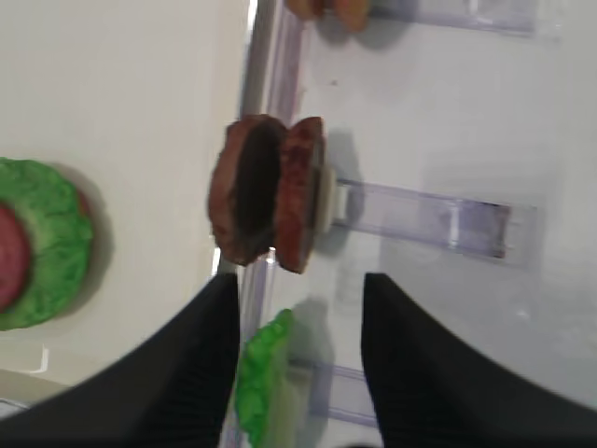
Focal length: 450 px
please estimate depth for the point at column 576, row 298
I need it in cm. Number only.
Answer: 29.2
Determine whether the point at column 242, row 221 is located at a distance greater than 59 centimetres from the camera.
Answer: No
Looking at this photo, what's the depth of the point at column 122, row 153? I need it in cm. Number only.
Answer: 32.9
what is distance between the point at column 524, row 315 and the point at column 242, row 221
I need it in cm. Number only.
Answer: 19.4
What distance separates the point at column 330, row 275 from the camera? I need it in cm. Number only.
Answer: 31.1
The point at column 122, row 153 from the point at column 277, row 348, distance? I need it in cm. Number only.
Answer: 18.5
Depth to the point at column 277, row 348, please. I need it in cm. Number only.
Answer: 24.1
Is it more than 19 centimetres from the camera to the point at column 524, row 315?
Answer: Yes
